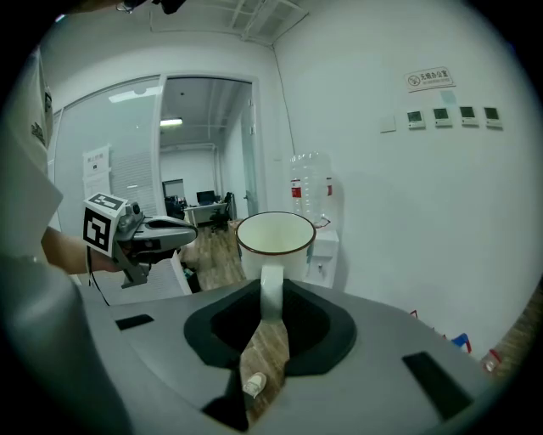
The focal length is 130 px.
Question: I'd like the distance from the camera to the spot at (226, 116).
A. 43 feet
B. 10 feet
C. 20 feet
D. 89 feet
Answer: B. 10 feet

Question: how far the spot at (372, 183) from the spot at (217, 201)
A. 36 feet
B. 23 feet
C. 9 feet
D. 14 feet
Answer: D. 14 feet

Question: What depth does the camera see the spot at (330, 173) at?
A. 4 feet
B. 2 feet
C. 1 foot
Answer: B. 2 feet

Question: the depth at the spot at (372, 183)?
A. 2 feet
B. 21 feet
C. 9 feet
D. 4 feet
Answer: A. 2 feet

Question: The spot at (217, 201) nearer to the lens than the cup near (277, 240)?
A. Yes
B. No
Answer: B. No

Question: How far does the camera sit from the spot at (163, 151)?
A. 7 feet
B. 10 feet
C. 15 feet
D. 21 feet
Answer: B. 10 feet

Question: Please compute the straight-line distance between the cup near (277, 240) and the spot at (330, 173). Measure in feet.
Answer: 2 feet.

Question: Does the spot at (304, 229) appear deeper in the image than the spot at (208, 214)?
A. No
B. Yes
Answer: A. No

